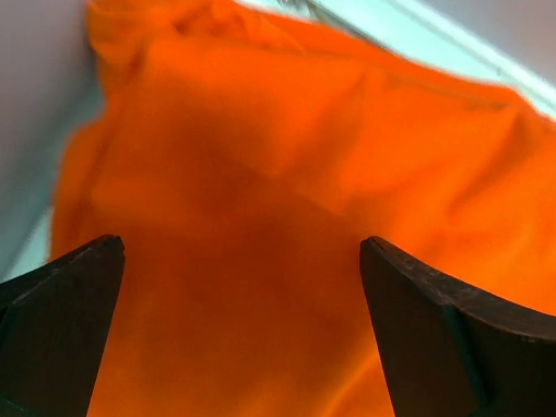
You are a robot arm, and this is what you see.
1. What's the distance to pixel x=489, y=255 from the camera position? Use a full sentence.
Seen from the camera, pixel x=489, y=255 lies at a depth of 0.158 m.
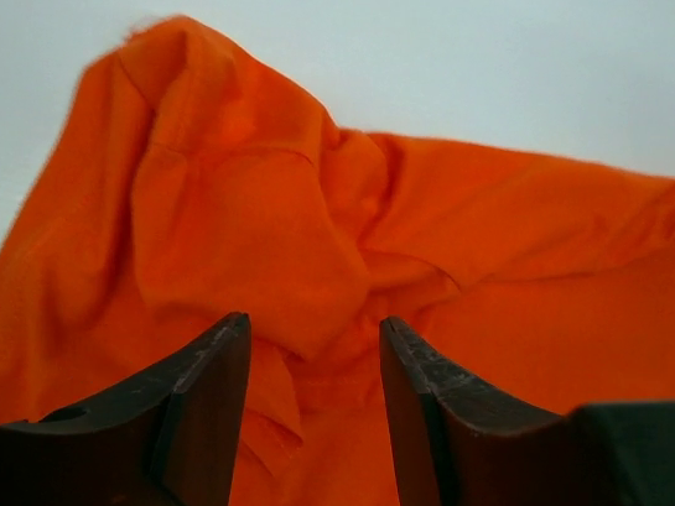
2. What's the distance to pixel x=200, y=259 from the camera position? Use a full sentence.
Seen from the camera, pixel x=200, y=259 lies at a depth of 0.203 m.
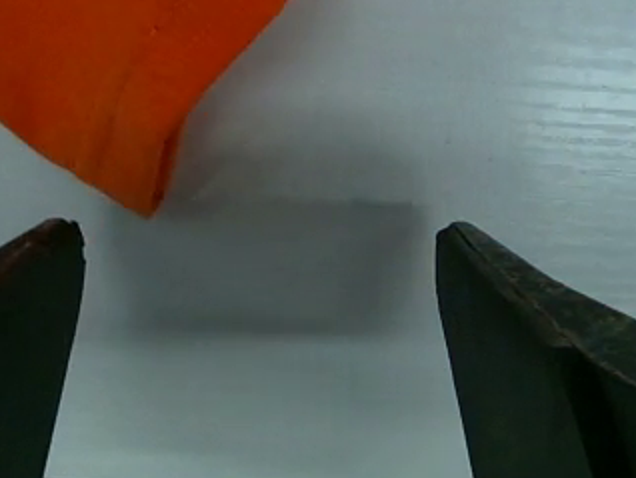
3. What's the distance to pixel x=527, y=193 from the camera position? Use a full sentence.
Seen from the camera, pixel x=527, y=193 lies at a depth of 0.159 m.
